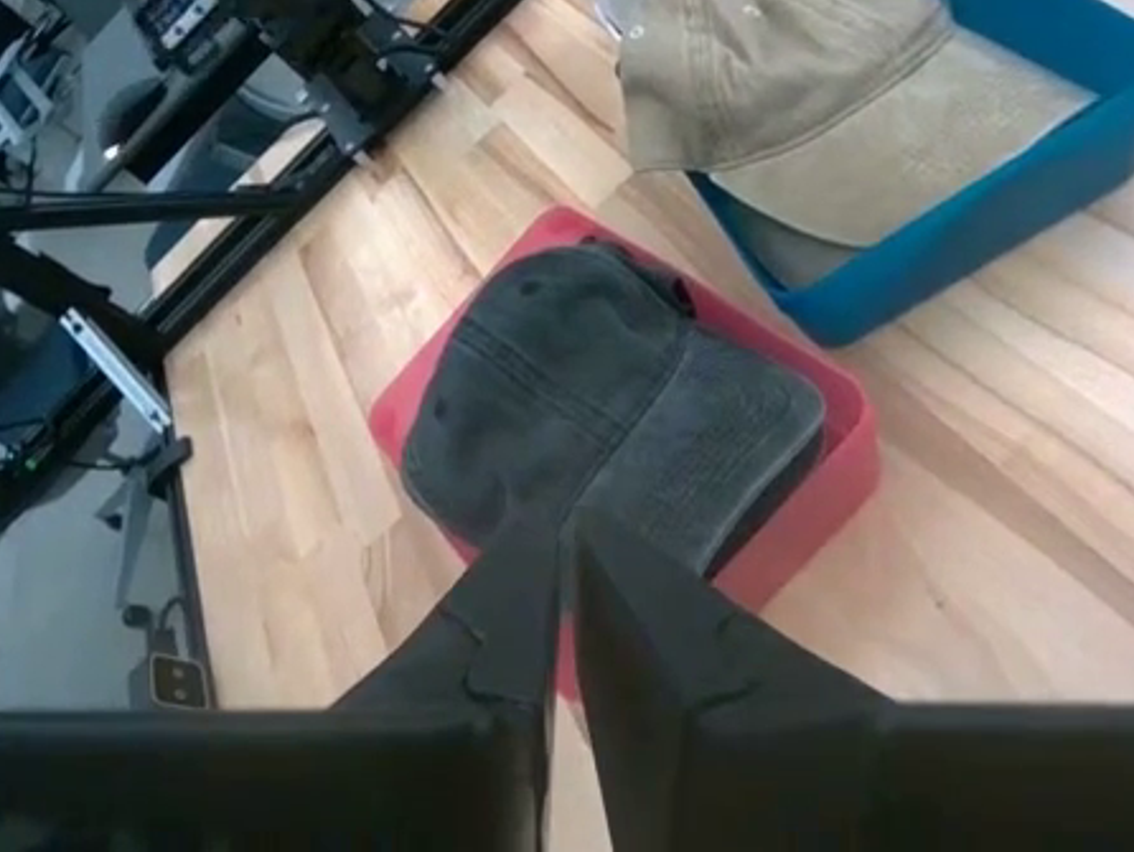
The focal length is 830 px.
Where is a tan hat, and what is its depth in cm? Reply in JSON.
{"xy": [812, 87], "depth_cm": 39.5}
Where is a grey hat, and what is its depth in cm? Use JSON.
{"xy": [598, 408], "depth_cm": 37.5}
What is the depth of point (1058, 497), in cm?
33.9
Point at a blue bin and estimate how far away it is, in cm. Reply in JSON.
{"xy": [1015, 1], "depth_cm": 40.1}
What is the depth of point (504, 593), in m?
0.077
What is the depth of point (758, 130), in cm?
41.1
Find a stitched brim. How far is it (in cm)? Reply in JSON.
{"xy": [977, 103], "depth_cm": 36.8}
